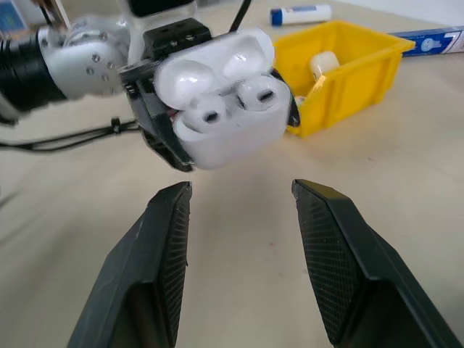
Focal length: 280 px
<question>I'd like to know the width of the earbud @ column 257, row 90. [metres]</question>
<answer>0.018 metres</answer>
